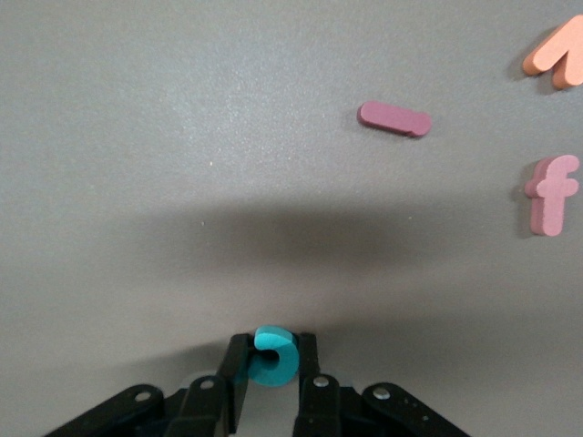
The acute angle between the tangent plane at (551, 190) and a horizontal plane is 1 deg.
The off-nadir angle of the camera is 7 deg.
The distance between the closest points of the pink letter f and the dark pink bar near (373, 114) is 4.8 cm.
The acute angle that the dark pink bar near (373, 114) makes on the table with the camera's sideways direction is 12 deg.
